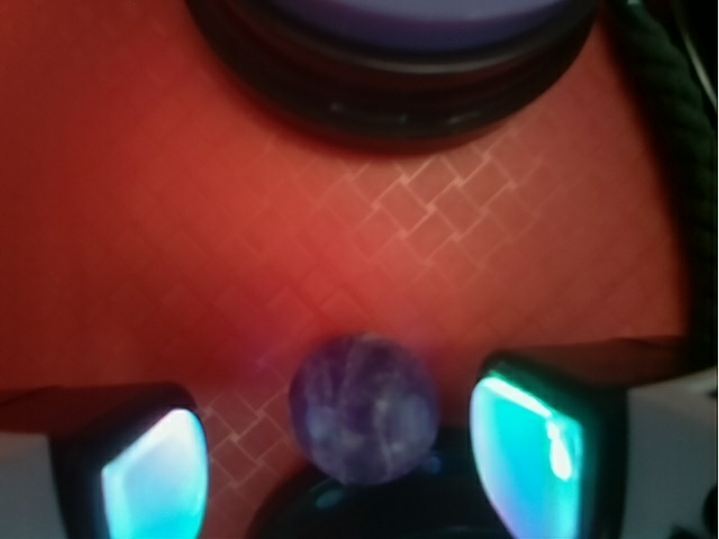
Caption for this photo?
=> Purple ball between gripper fingers
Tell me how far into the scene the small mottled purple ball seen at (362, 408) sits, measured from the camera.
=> 57 mm
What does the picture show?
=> A mottled purple ball sits between two gripper fingers with shiny teal tips, over a red woven-patterned surface with a dark round object with a purple top and a dark green cord nearby.
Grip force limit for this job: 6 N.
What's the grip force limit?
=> The grip force limit is 6 N.
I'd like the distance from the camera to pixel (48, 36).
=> 73 mm
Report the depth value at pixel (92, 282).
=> 76 mm
